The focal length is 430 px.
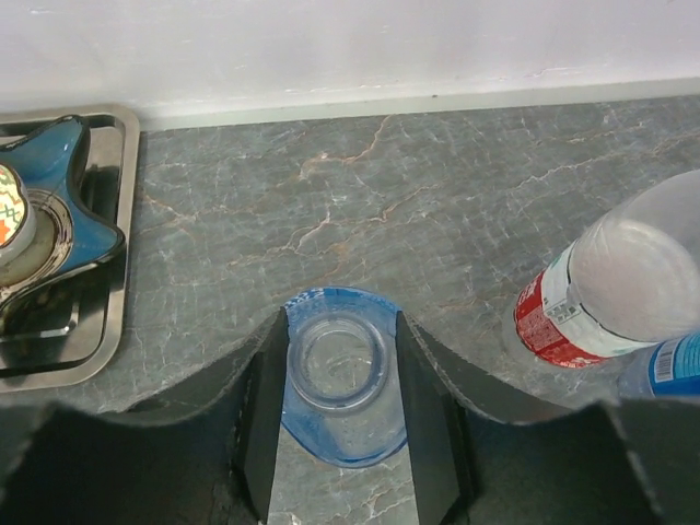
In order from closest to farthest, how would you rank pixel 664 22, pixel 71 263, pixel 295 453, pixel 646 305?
pixel 646 305 → pixel 295 453 → pixel 71 263 → pixel 664 22

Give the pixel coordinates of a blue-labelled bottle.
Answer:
(341, 428)

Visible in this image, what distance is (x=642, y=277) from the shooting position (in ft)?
0.56

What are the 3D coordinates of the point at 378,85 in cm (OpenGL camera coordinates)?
(3.0, 17.3, -41.6)

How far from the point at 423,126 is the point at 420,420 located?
0.34 meters

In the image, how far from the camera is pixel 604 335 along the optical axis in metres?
0.20

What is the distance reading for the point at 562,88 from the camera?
0.42 meters

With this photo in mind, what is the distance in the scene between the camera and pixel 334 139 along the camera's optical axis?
0.40 m

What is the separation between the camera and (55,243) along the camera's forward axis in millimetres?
348

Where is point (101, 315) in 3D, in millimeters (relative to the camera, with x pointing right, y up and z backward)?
(-194, -41, -335)

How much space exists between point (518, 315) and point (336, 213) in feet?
0.56

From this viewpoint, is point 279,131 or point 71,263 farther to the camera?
point 279,131

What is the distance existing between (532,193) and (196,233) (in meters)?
0.29

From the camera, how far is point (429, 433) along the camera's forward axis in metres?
0.09

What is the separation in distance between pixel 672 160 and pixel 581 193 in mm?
96

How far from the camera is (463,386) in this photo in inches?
3.32

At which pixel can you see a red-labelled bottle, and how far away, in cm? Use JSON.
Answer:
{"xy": [613, 284], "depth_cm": 18.5}

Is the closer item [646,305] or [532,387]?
[646,305]

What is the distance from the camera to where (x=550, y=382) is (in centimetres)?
31.2
